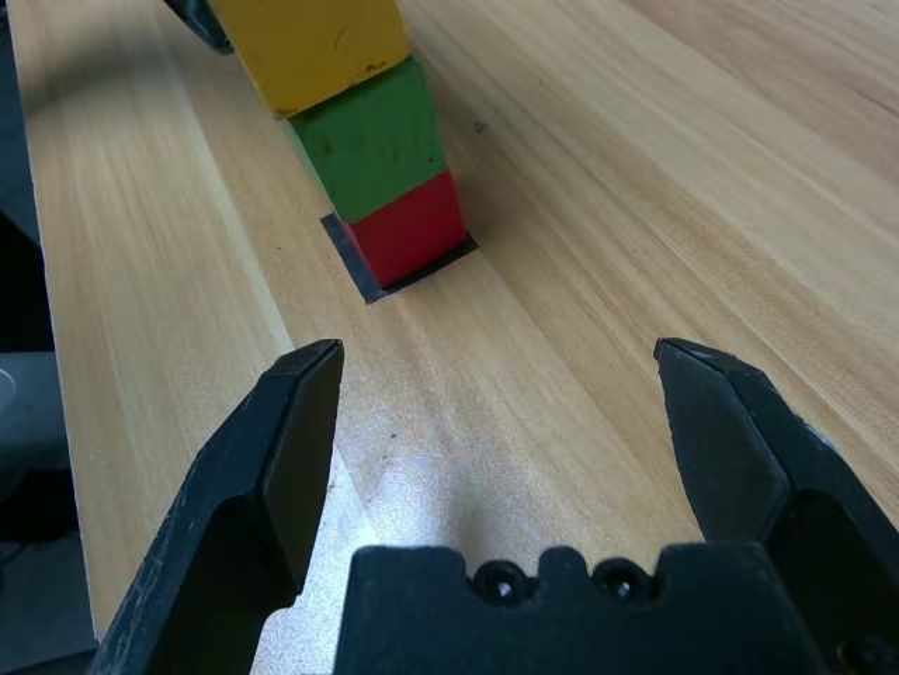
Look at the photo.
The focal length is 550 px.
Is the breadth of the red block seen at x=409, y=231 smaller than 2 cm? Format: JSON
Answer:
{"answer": false}
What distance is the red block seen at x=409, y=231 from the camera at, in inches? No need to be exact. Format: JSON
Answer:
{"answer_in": 8}
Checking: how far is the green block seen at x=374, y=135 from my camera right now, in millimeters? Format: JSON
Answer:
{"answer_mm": 158}
